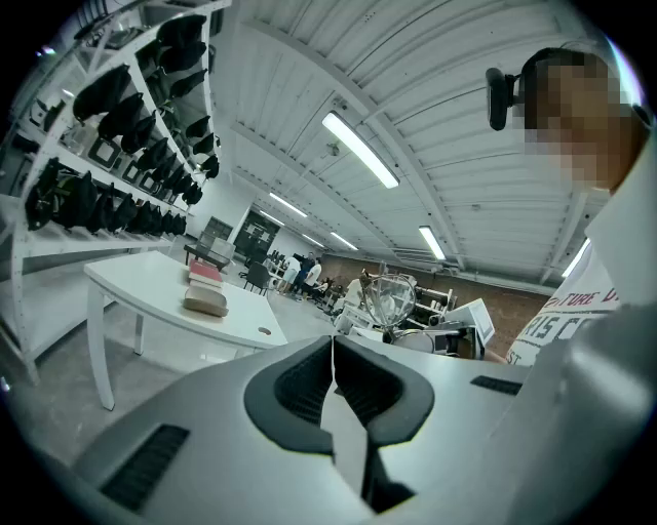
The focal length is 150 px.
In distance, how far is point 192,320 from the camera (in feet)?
1.250

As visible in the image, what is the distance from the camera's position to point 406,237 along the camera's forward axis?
3.703 metres

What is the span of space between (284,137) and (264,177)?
2.009 metres

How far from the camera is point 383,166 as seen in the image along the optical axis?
1594mm

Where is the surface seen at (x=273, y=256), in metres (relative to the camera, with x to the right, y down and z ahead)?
(-1.726, -0.106, 4.644)

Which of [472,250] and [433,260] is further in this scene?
[433,260]

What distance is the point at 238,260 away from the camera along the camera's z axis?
4.465m

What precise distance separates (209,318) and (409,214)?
10.825 feet

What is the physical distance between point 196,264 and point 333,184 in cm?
294.2

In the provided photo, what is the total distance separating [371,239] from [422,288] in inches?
81.60

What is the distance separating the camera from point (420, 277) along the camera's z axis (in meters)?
3.919

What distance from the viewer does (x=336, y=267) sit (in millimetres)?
5370

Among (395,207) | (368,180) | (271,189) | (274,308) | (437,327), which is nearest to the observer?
(437,327)

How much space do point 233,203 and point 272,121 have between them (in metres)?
3.408

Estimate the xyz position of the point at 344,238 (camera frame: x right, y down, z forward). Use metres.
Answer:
(0.489, -0.707, 4.934)

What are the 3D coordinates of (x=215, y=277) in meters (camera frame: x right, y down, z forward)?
(-0.574, 0.086, 0.675)

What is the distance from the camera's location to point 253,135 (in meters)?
2.215

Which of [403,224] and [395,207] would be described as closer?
[395,207]

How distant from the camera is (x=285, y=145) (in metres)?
2.364

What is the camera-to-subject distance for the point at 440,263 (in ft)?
11.359

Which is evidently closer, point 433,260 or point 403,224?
point 403,224

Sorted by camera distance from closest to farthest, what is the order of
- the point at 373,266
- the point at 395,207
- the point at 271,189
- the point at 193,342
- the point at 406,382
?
the point at 406,382 → the point at 193,342 → the point at 395,207 → the point at 271,189 → the point at 373,266

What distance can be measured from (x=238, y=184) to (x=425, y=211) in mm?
5369
